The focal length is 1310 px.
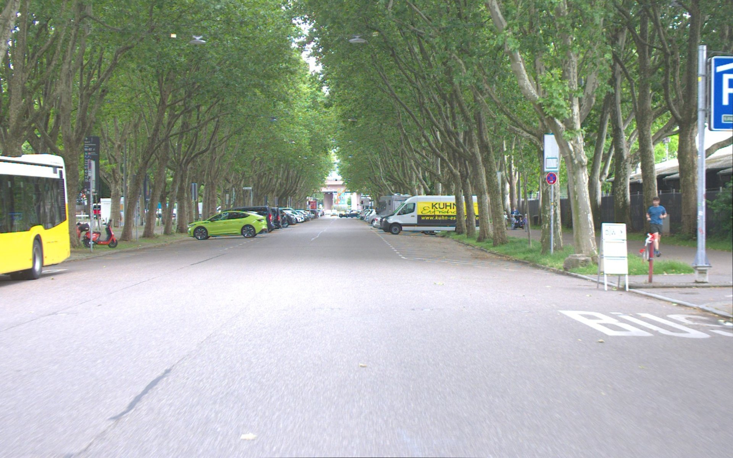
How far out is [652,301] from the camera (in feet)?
78.0

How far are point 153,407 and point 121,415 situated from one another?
0.45m

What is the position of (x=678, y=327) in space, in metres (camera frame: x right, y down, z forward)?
(4.38, 1.43, 18.19)

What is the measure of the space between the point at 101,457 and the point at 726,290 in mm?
20247

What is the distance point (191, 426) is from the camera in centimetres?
914

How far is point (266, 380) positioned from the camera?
38.0ft

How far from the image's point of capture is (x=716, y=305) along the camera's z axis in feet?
71.9

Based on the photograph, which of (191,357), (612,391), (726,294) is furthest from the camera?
(726,294)

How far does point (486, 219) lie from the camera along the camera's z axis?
245 ft

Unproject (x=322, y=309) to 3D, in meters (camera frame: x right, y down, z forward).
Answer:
(-0.64, 1.30, 20.14)

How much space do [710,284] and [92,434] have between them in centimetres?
1993

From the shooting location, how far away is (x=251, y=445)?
27.7 ft

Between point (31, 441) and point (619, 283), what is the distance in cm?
2166

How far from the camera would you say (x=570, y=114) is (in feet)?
124

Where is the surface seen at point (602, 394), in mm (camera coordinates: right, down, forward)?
(1998, 1419, 10975)

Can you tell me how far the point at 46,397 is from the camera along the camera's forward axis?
10.7 meters

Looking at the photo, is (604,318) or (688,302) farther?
(688,302)

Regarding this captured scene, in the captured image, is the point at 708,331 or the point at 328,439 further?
the point at 708,331

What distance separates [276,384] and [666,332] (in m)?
7.68

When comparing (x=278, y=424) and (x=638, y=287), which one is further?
(x=638, y=287)

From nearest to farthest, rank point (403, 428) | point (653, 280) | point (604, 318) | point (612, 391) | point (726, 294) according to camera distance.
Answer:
point (403, 428)
point (612, 391)
point (604, 318)
point (726, 294)
point (653, 280)

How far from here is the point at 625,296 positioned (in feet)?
82.2

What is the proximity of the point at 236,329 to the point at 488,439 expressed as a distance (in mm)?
8242
